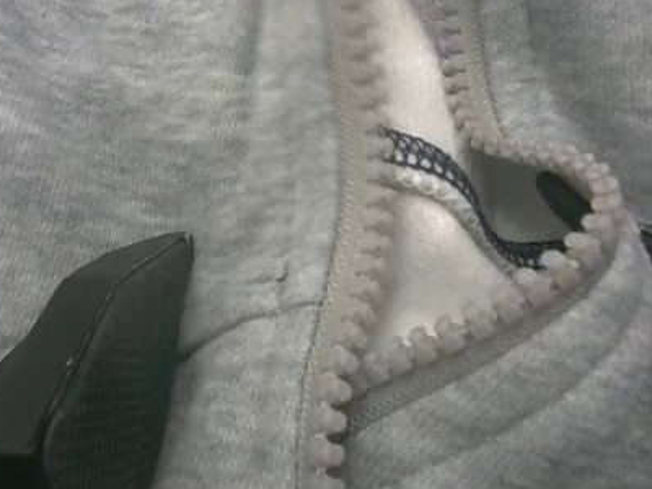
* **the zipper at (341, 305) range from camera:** 0.08 m
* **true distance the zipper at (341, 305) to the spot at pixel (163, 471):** 0.03 m
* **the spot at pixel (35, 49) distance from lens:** 0.10 m
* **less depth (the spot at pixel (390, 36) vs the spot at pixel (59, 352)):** The spot at pixel (59, 352)
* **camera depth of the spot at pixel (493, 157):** 0.09 m
